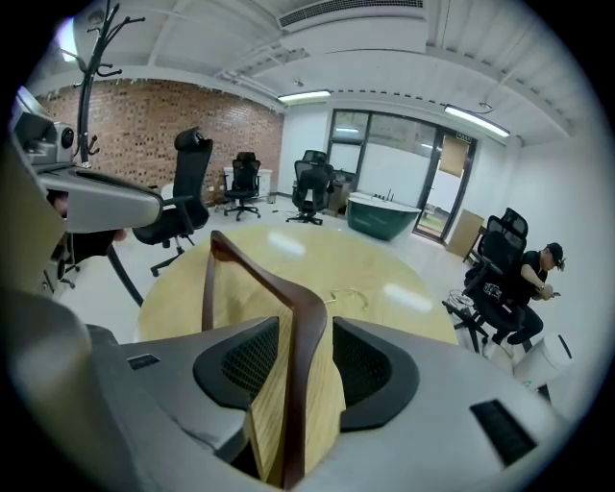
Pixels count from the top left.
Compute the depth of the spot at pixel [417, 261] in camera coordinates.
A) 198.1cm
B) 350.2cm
B
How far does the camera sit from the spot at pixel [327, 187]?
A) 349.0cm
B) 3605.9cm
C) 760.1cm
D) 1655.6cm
A
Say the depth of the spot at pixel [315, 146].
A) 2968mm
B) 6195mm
B
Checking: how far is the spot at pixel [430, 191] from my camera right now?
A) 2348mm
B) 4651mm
B
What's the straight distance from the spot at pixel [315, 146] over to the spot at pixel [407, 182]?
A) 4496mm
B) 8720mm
A
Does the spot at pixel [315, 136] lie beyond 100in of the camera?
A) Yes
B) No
A
